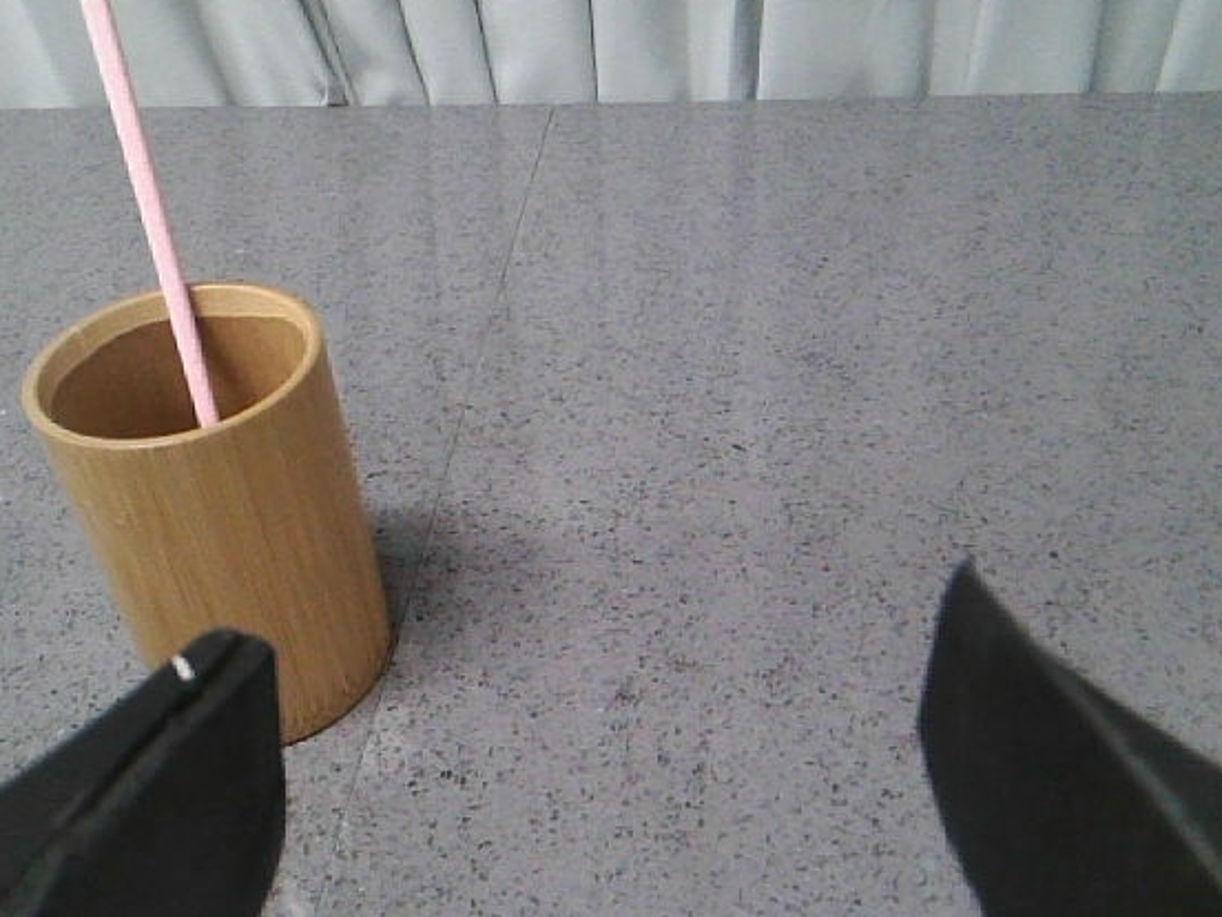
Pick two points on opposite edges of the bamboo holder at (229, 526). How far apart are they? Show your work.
True span ≈ 14.8 cm
Edges: (140, 297), (337, 715)
Span in pixels = √((337 - 140)² + (715 - 297)²) = 462 px
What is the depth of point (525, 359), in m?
0.522
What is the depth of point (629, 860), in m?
0.321
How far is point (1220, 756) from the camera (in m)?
0.336
